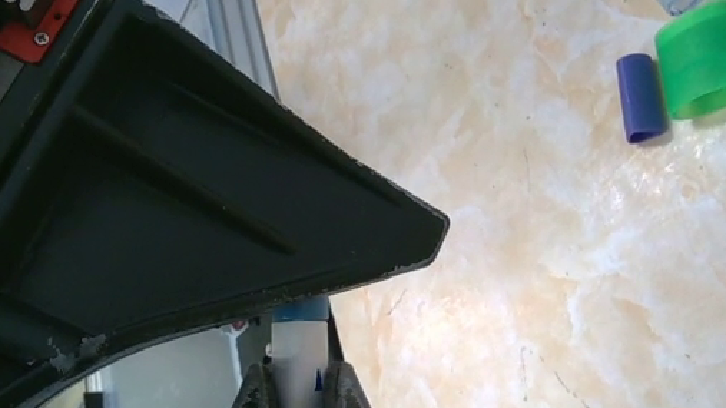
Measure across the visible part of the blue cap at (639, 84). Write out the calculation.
Real span ≈ 3.2 cm
Opposite edges: (634, 53), (648, 139)
Span in the image = √((648 - 634)² + (139 - 53)²) = 87 px
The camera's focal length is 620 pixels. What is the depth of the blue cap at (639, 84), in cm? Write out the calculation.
Distance from the camera = focal length · real span / span in the image = 620 · 3.2 / 87 = 22.8 cm
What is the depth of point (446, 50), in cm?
31.7
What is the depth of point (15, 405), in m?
0.099
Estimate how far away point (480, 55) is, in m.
0.296
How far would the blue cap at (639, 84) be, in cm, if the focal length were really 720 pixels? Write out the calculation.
Distance from the camera = focal length · real span / span in the image = 720 · 3.2 / 87 = 26.5 cm
